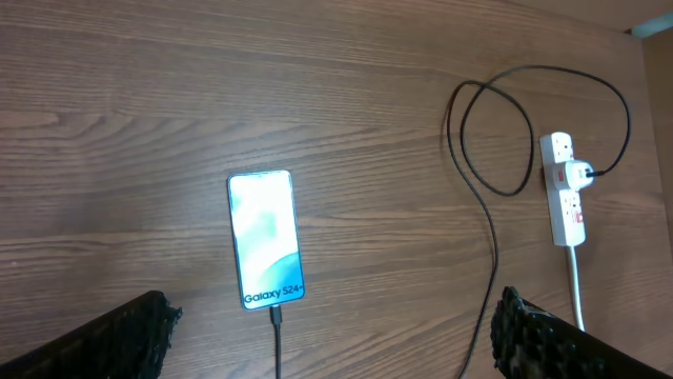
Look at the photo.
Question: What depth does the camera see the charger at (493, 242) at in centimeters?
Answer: The distance from the camera to the charger at (493, 242) is 56.5 cm.

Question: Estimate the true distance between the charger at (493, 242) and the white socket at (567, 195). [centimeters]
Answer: The 3D distance between the charger at (493, 242) and the white socket at (567, 195) comes to 18.1 cm.

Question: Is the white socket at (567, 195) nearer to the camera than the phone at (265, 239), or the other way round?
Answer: Of the phone at (265, 239) and the white socket at (567, 195), the shallower in depth is the phone.

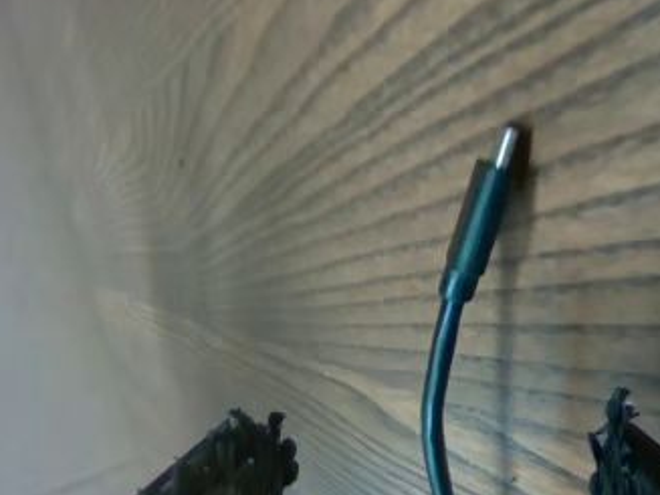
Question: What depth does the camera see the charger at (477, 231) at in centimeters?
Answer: The distance from the camera to the charger at (477, 231) is 11.6 cm.

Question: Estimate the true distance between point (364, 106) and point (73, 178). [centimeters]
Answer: The 3D distance between point (364, 106) and point (73, 178) comes to 60.6 cm.

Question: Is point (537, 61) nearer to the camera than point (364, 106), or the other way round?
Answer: Of point (364, 106) and point (537, 61), the shallower in depth is point (537, 61).

